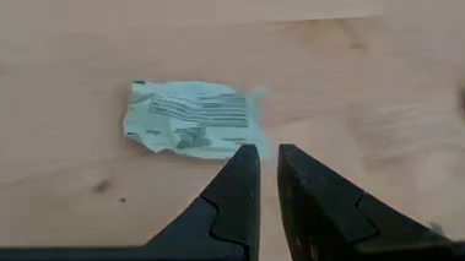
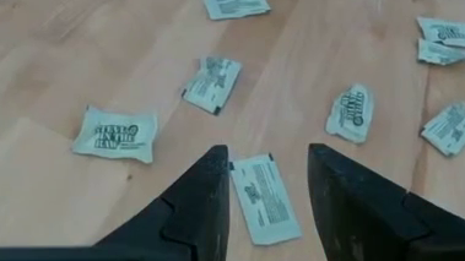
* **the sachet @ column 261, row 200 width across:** 1.4 inches
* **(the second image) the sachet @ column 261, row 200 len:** 2.4 inches
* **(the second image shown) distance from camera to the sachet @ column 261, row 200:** 10.8 inches
